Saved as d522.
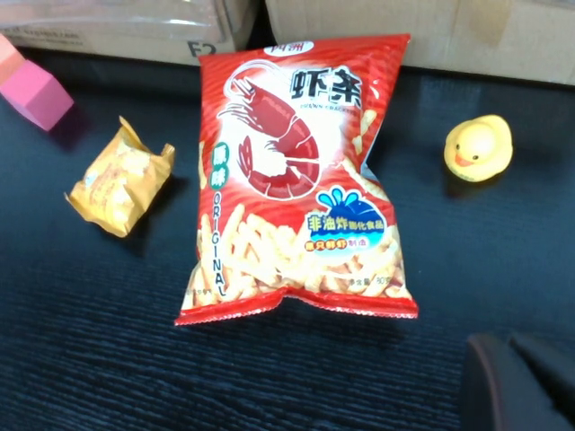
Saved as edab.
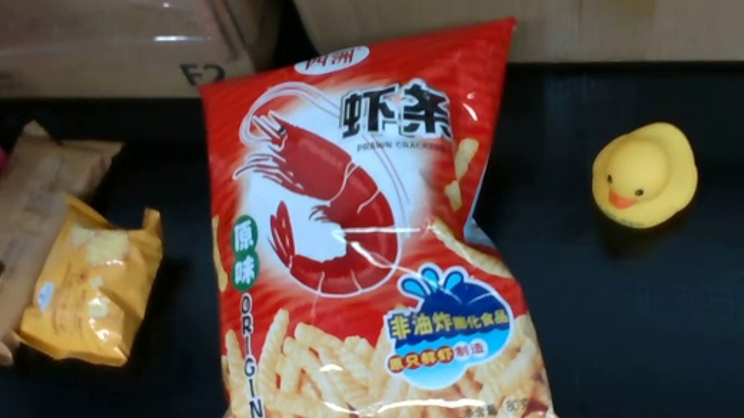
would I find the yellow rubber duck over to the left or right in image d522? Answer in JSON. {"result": "right"}
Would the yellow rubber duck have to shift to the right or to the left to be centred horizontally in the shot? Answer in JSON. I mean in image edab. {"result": "left"}
